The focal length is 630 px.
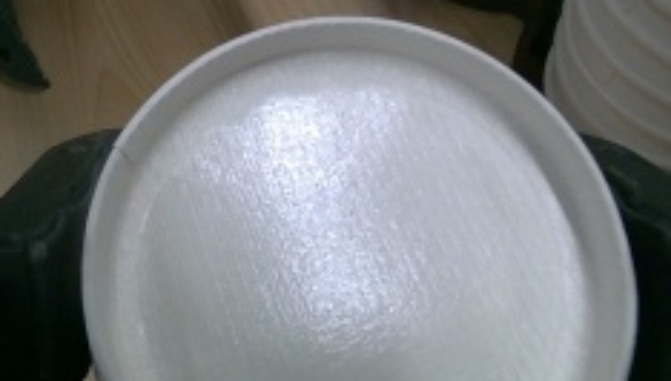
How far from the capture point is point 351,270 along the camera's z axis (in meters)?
0.078

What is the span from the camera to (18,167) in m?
0.237

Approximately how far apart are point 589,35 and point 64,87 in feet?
0.651

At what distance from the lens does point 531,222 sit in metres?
0.081

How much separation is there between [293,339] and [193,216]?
0.064 ft

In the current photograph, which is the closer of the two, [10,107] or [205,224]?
[205,224]

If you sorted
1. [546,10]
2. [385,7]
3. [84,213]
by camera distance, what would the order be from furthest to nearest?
[385,7]
[546,10]
[84,213]

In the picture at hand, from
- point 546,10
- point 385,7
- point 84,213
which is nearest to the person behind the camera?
point 84,213

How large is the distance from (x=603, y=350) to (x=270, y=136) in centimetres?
4.7

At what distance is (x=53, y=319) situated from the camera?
2.66 inches

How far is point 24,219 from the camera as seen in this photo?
69 millimetres

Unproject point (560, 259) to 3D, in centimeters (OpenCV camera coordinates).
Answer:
(2.7, 0.8, 8.0)

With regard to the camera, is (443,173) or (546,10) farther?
(546,10)

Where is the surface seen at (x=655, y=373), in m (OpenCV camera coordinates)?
(0.037, 0.021, 0.079)

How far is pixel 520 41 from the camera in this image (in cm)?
22.7

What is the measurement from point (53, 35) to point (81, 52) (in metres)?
0.019

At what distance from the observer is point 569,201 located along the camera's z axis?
0.081 meters

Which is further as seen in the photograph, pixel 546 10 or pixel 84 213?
pixel 546 10

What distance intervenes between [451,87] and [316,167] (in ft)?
0.071

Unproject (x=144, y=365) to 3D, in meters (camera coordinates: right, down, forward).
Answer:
(-0.022, 0.020, 0.072)

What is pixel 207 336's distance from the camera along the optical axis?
74mm

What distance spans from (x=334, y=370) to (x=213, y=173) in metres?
0.028

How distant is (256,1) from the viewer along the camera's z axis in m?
0.257
